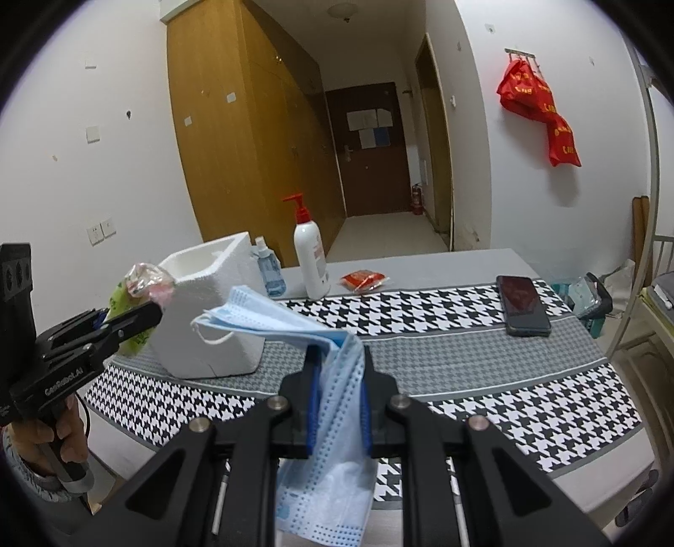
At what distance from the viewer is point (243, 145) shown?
4.259 ft

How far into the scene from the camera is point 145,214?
113.3 cm

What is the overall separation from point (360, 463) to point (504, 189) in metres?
1.445

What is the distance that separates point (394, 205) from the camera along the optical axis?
379.3 centimetres

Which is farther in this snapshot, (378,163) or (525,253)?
(378,163)

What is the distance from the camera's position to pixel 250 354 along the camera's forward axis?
33.6cm

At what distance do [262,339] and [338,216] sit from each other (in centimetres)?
328.7

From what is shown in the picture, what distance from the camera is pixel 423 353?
1.078ft

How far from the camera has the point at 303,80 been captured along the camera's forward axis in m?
2.134

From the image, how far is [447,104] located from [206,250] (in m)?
1.963

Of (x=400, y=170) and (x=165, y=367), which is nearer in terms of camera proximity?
(x=165, y=367)

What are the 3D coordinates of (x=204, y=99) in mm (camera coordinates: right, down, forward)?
(-842, -1187, 1147)

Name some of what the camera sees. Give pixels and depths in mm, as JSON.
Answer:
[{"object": "pale blue pleated face mask", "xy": [332, 442], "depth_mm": 83}, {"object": "houndstooth-covered worktop", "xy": [484, 379], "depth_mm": 264}]

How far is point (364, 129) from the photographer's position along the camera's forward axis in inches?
129.09

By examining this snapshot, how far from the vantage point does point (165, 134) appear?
118.9 centimetres

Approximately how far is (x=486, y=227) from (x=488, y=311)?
1.167m

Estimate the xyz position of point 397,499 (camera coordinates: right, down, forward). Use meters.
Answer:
(0.054, 0.191, 0.168)

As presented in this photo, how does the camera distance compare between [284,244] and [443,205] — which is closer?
[284,244]
